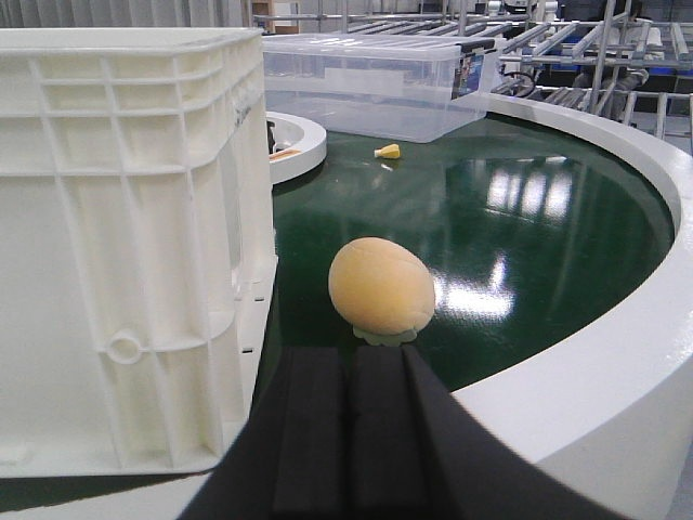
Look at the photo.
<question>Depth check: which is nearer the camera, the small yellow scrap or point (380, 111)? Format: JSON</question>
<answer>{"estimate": "small yellow scrap"}</answer>
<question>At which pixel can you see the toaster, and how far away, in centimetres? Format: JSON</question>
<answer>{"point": null, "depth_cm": null}</answer>
